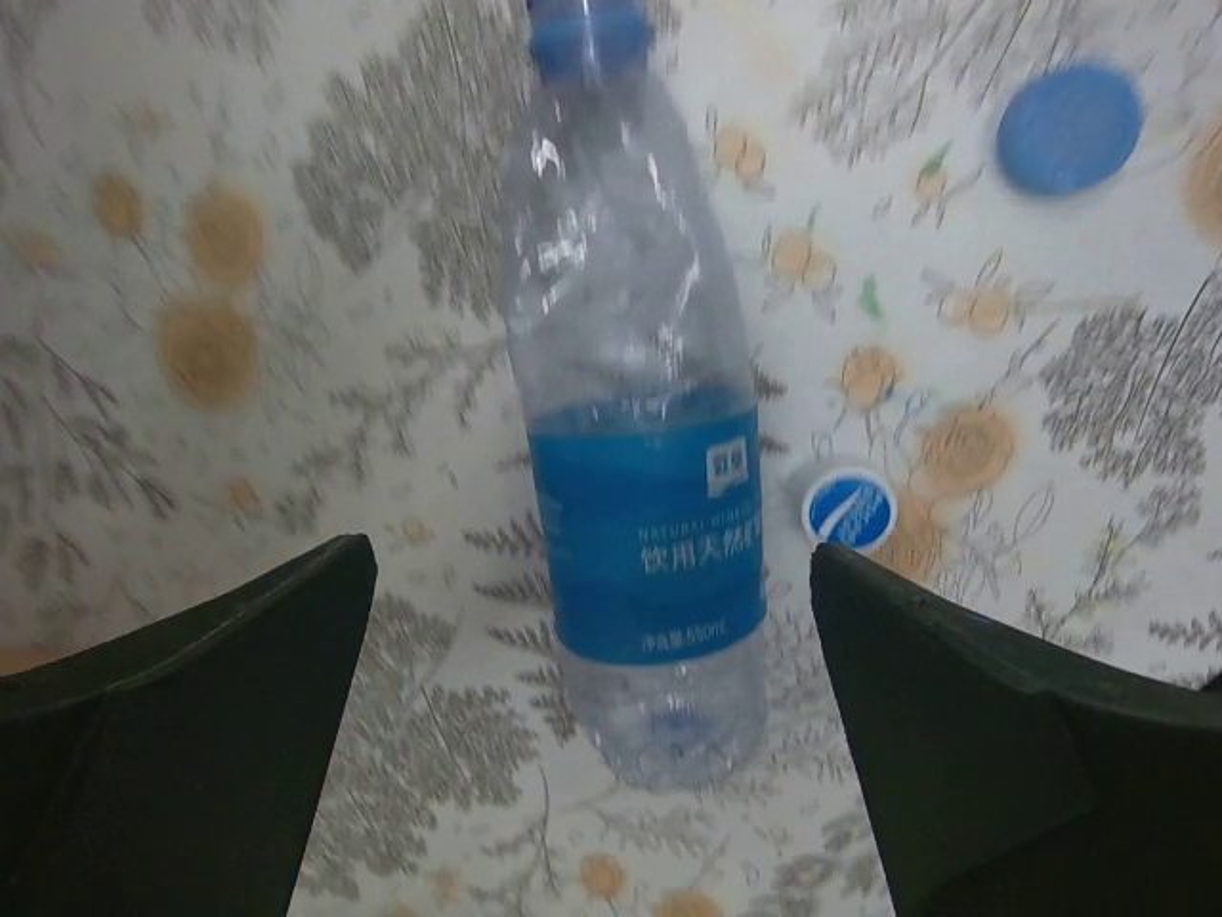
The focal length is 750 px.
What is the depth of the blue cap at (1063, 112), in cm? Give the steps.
Real size ≈ 3.3 cm
Edges: (1050, 71), (1088, 186)
Size in the image = √((1088 − 1050)² + (186 − 71)²) = 121 px
Depth = focal length × real size / size in the image = 750 × 3.3 / 121 = 20.5 cm
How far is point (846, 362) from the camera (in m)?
0.231
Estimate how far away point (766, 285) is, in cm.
22.7
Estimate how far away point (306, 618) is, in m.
0.108
